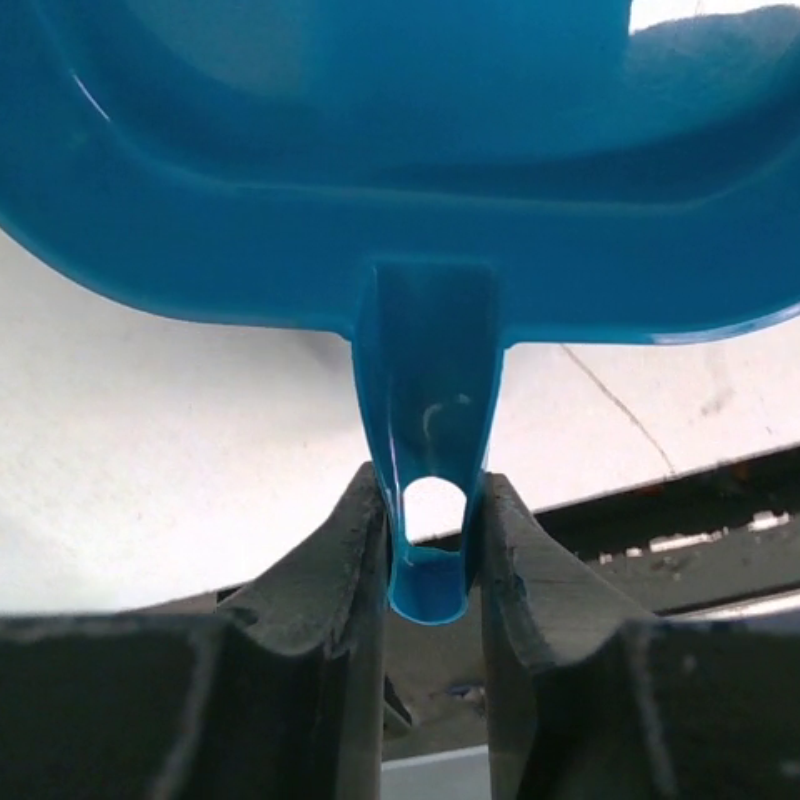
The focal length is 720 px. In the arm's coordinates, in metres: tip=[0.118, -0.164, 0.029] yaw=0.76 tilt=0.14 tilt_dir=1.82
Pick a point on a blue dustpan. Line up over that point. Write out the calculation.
Blue dustpan: at (440, 179)
Where the gripper would land: (438, 414)
Gap right in the picture ≈ 0.000 m
Gap up in the picture ≈ 0.064 m
Picture right, in the arm's axes = (cos(yaw), sin(yaw)) = (cos(0.76), sin(0.76)) = (0.725, 0.689)
Picture up, in the arm's axes = (-sin(yaw), cos(yaw)) = (-0.689, 0.725)
Move = gap right × picture right + gap up × picture up = 0.000 × (0.725, 0.689) + 0.064 × (-0.689, 0.725) = (-0.044, 0.046) m
New position = tip + move = (0.118, -0.164) + (-0.044, 0.046) = (0.074, -0.118) m
Distance to move = √((-0.044)² + 0.046²) = 0.064 m
Lined up before moving (within 0.02 m)? 0.064 ≥ 0.02, so no
